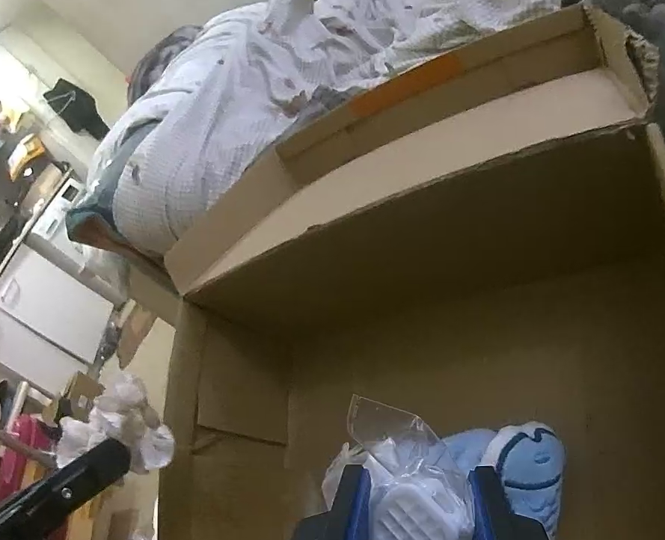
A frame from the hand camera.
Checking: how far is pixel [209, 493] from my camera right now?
10.3 inches
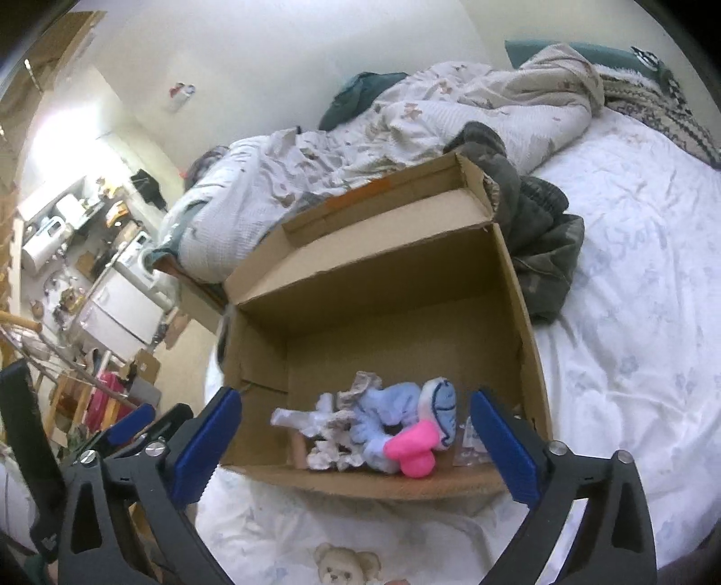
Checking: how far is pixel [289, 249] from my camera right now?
16.9 inches
